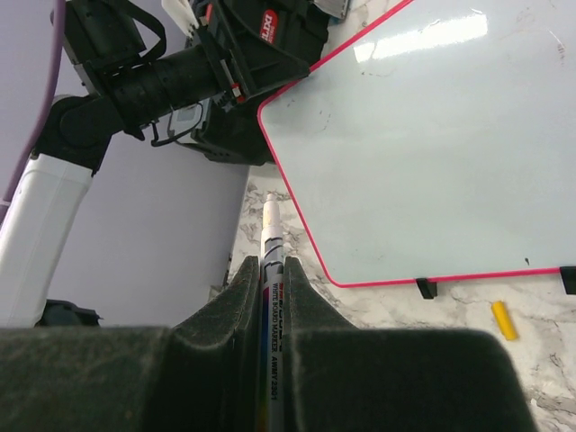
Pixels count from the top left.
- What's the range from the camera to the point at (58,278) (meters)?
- 0.65 m
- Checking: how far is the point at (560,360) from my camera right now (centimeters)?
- 35 cm
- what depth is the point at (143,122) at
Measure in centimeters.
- 38 cm
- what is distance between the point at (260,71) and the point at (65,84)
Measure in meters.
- 0.43 m
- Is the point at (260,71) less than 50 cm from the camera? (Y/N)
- Y
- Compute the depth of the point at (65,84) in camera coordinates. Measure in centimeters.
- 60 cm
